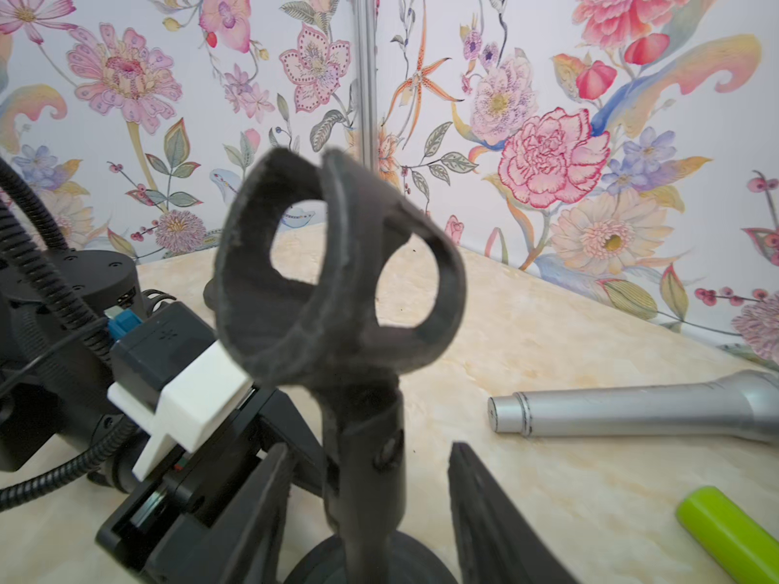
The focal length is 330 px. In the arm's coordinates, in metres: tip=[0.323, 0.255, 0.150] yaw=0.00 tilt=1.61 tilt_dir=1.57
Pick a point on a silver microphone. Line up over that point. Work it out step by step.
Silver microphone: at (755, 406)
Spot straight below the gripper: below the picture
Error right in the picture: about 0.281 m
Error up in the picture: about 0.121 m
Picture right, in the arm's axes = (cos(yaw), sin(yaw)) = (cos(0.00), sin(0.00)) = (1.000, 0.000)
Picture up, in the arm's axes = (-sin(yaw), cos(yaw)) = (0.000, 1.000)
Move = error right * picture right + error up * picture up = 0.281 * (1.000, 0.000) + 0.121 * (0.000, 1.000) = (0.281, 0.121) m
New position = tip + move = (0.323, 0.255) + (0.281, 0.121) = (0.604, 0.376) m
Length of the move = sqrt(0.281^2 + 0.121^2) = 0.306 m
Lined up before moving (within 0.02 m)? 0.306 >= 0.02, so no
